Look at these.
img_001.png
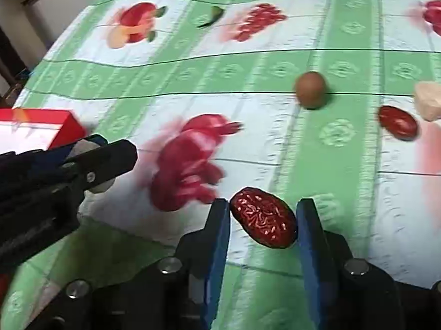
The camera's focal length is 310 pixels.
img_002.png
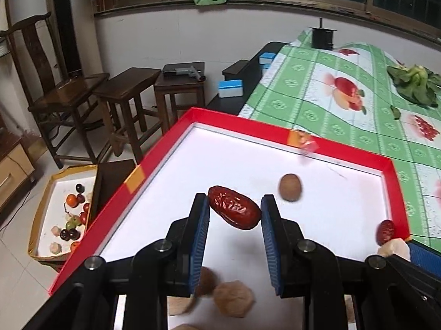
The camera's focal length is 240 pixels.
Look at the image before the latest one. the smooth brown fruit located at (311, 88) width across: 0.9 inches
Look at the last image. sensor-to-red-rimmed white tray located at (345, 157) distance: 10.1 inches
